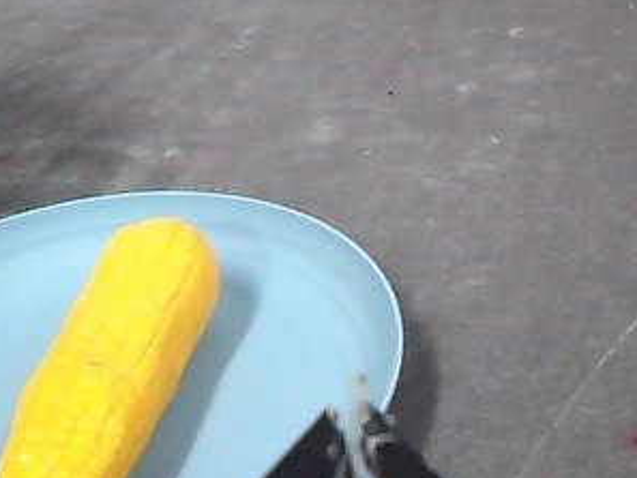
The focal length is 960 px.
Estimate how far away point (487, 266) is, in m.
0.38
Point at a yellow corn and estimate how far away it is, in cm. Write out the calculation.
Pixel: (93, 399)
Endpoints: (48, 352), (161, 413)
Size in pixels = √((161 - 48)² + (413 - 352)²) = 128 px
Physical size ≈ 3.8 cm
Distance from the camera = focal length · physical size / size in pixels = 960 · 3.8 / 128 = 28.5 cm
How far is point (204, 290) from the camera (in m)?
0.33
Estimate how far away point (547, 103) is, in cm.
49.1
